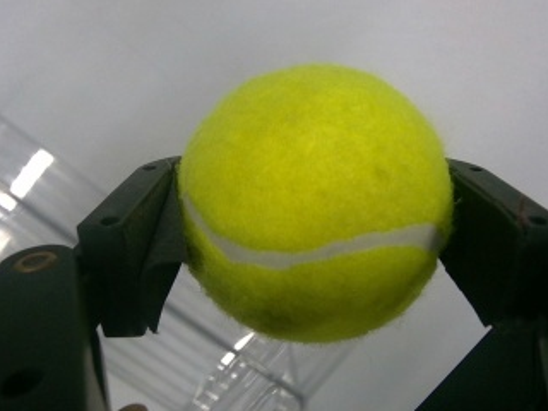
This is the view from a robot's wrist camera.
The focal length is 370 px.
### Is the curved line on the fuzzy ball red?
No, it's white.

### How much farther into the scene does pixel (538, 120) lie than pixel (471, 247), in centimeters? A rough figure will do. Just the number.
15

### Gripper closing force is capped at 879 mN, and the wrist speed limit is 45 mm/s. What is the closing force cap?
The gripper closing force is capped at 879 mN.

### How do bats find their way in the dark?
Most bats use echolocation, making calls and listening for the echoes.

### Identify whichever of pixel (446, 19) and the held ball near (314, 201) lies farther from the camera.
pixel (446, 19)

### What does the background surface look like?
Plain, smooth and pale grey.

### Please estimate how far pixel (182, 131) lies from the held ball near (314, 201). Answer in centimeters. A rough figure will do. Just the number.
17

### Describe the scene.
A bright yellow-green tennis ball is held between two dark gripper jaws. Behind it is a plain pale grey surface, with some clear, shiny plastic-looking items at the lower left.

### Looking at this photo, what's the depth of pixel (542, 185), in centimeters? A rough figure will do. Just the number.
24

